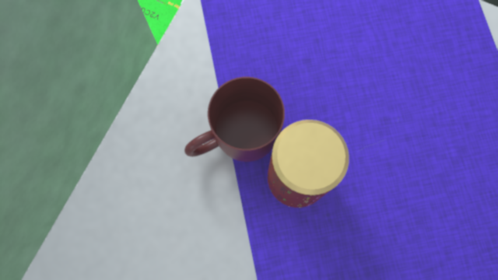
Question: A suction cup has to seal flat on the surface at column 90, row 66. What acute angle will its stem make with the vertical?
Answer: approximately 90 deg

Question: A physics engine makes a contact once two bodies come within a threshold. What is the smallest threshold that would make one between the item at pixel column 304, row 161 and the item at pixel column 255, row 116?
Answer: approximately 0.7 cm

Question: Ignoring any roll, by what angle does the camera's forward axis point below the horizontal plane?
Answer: approximately 76 deg

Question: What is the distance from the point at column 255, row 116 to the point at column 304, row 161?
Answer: approximately 14.6 cm

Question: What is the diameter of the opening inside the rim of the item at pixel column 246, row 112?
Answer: approximately 7.4 cm

